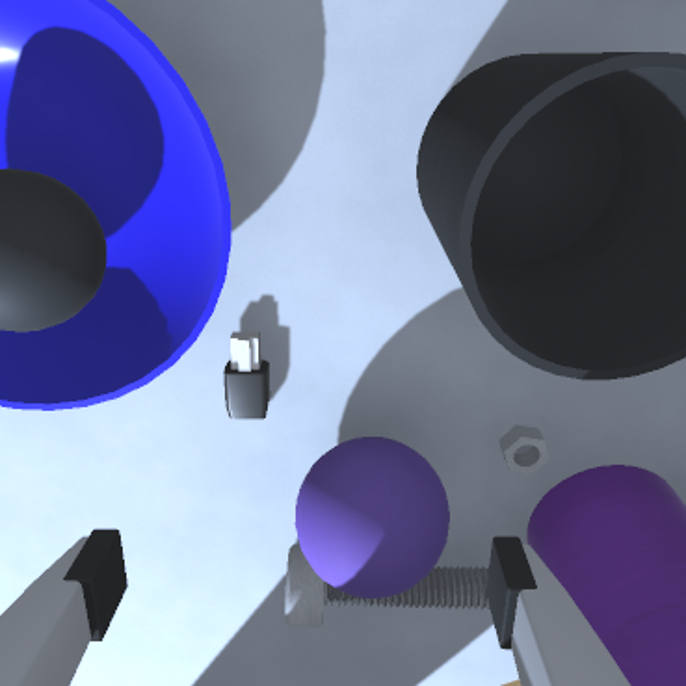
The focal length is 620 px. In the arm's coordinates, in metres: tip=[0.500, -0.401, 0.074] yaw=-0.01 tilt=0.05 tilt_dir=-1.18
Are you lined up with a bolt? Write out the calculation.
Bolt: at (430, 592)
Where the gripper would land: (325, 327)
Offset right in the picture ≈ 0.050 m
Offset up in the picture ≈ -0.128 m
Picture right, in the arm's axes = (cos(yaw), sin(yaw)) = (cos(-0.01), sin(-0.01)) = (1.000, -0.010)
Picture up, in the arm's axes = (-sin(yaw), cos(yaw)) = (0.010, 1.000)
Move = offset right × picture right + offset up × picture up = 0.050 × (1.000, -0.010) + (-0.128) × (0.010, 1.000) = (0.049, -0.129) m
New position = tip + move = (0.500, -0.401) + (0.049, -0.129) = (0.549, -0.530) m
Length of the move = √(0.049² + (-0.129)²) = 0.138 m
Lined up (within 0.02 m)? 0.138 ≥ 0.02, so no
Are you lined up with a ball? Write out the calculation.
Ball: at (372, 517)
Where the gripper would land: (325, 327)
Offset right in the picture ≈ 0.020 m
Offset up in the picture ≈ -0.053 m
Picture right, in the arm's axes = (cos(yaw), sin(yaw)) = (cos(-0.01), sin(-0.01)) = (1.000, -0.010)
Picture up, in the arm's axes = (-sin(yaw), cos(yaw)) = (0.010, 1.000)
Move = offset right × picture right + offset up × picture up = 0.020 × (1.000, -0.010) + (-0.053) × (0.010, 1.000) = (0.019, -0.053) m
New position = tip + move = (0.500, -0.401) + (0.019, -0.053) = (0.519, -0.454) m
Length of the move = √(0.019² + (-0.053)²) = 0.056 m
Lined up (within 0.02 m)? 0.056 ≥ 0.02, so no
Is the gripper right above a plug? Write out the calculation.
Plug: at (246, 378)
Where the gripper would land: (325, 327)
Offset right in the picture ≈ -0.034 m
Offset up in the picture ≈ -0.018 m
Picture right, in the arm's axes = (cos(yaw), sin(yaw)) = (cos(-0.01), sin(-0.01)) = (1.000, -0.010)
Picture up, in the arm's axes = (-sin(yaw), cos(yaw)) = (0.010, 1.000)
Move = offset right × picture right + offset up × picture up = -0.034 × (1.000, -0.010) + (-0.018) × (0.010, 1.000) = (-0.034, -0.018) m
New position = tip + move = (0.500, -0.401) + (-0.034, -0.018) = (0.466, -0.419) m
Length of the move = √((-0.034)² + (-0.018)²) = 0.038 m
Lined up (within 0.02 m)? 0.038 ≥ 0.02, so no
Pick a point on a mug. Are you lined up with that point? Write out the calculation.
Mug: at (614, 203)
Where the gripper would land: (325, 327)
Offset right in the picture ≈ 0.111 m
Offset up in the picture ≈ 0.058 m
Picture right, in the arm's axes = (cos(yaw), sin(yaw)) = (cos(-0.01), sin(-0.01)) = (1.000, -0.010)
Picture up, in the arm's axes = (-sin(yaw), cos(yaw)) = (0.010, 1.000)
Move = offset right × picture right + offset up × picture up = 0.111 × (1.000, -0.010) + 0.058 × (0.010, 1.000) = (0.112, 0.057) m
New position = tip + move = (0.500, -0.401) + (0.112, 0.057) = (0.612, -0.344) m
Length of the move = √(0.112² + 0.057²) = 0.126 m
Lined up (within 0.02 m)? 0.126 ≥ 0.02, so no
